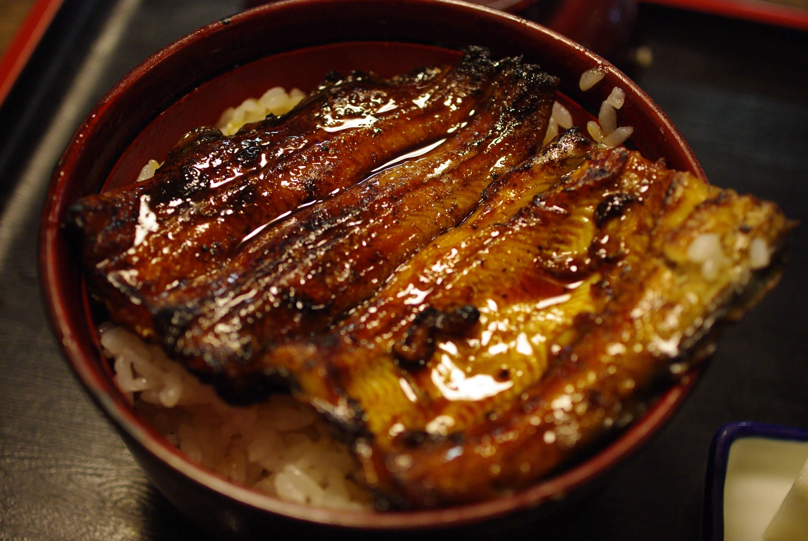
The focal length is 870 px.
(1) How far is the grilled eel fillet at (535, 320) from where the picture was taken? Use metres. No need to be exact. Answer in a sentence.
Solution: Looking through the camera, the grilled eel fillet at (535, 320) is about 0.20 metres away.
